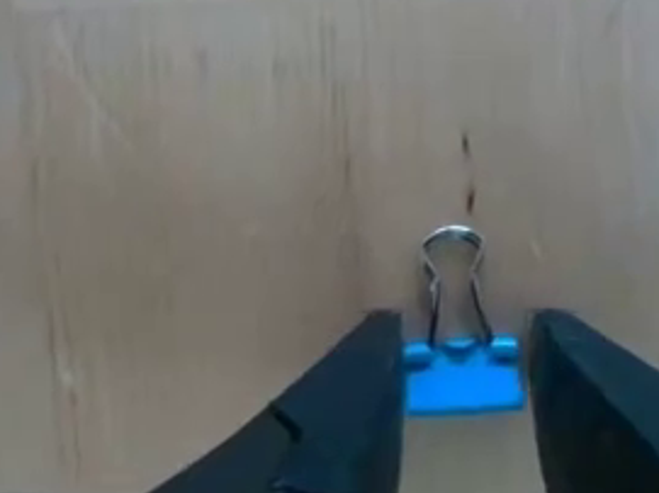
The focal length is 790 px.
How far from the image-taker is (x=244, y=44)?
9.6 centimetres

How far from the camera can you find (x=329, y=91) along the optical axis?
0.10m

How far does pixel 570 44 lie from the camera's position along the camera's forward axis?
0.296ft

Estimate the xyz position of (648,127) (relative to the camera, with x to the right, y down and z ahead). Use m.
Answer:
(0.038, -0.014, 0.091)

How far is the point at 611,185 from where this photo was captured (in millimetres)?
94

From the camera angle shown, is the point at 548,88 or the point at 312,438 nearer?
the point at 312,438

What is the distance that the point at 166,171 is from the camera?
0.10 metres

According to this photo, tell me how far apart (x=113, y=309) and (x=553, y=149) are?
0.06m

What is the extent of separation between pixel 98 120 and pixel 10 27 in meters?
0.02

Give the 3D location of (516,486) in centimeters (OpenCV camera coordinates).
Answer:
(2.5, 3.2, 10.5)

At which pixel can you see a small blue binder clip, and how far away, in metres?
(463,375), 0.101 metres

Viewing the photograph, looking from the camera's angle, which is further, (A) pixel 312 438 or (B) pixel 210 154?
(B) pixel 210 154

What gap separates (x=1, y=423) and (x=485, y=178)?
7.5 cm

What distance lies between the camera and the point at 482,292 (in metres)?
0.10

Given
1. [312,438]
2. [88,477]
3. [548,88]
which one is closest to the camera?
[312,438]

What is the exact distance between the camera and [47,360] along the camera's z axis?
0.11m

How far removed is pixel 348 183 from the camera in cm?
9.8
